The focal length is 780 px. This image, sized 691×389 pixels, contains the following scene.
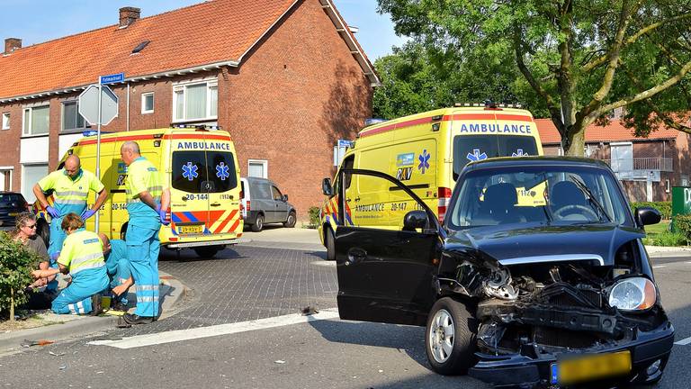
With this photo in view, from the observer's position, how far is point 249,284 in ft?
40.8

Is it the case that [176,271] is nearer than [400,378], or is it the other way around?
[400,378]

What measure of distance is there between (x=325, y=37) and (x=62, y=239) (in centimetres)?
2615

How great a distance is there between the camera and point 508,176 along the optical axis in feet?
22.3

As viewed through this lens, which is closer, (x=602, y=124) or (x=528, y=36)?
(x=528, y=36)

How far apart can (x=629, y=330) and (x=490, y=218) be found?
1.81m

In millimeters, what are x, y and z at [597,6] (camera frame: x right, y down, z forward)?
(7775, -5779, 24062)

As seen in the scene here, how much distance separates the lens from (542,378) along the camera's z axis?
15.9 ft

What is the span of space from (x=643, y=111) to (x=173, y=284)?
26994 millimetres

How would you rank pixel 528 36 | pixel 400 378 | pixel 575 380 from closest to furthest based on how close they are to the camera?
pixel 575 380 < pixel 400 378 < pixel 528 36

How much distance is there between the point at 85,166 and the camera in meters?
17.8

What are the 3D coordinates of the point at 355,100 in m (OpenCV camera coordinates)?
(0.49, -4.46, 37.03)

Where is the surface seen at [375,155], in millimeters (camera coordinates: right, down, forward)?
(556, -721, 14398)

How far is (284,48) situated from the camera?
1320 inches

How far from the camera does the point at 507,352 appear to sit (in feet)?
17.0

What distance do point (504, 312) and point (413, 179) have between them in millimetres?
7637

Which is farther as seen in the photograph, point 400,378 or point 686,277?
point 686,277

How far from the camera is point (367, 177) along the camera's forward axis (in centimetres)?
1450

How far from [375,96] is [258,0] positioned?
25.3 meters

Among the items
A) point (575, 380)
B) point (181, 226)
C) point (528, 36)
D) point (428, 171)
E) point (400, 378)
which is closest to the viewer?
point (575, 380)

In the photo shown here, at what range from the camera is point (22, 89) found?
41.1 m

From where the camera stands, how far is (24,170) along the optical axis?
40.4m

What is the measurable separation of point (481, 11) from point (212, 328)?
16.2 metres
